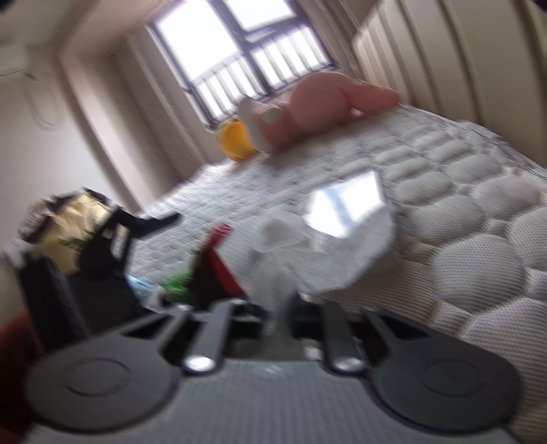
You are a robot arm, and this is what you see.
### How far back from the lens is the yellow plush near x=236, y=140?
about 41.3in

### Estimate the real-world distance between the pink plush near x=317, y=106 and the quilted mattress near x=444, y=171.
about 21.9in

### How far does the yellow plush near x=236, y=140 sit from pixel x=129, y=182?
about 55.0in

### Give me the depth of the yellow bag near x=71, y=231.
about 41.3in

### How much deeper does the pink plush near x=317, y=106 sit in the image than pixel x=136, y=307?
about 20.6in

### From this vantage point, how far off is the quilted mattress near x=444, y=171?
about 9.9in

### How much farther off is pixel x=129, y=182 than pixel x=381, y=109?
about 49.8in

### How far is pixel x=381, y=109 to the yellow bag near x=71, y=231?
about 59.3in

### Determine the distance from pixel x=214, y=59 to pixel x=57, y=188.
about 71.7in

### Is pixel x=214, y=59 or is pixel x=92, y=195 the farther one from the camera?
pixel x=214, y=59

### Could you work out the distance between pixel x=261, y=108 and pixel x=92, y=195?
about 49.4in

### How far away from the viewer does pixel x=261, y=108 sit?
about 32.5in

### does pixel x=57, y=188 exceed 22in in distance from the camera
yes

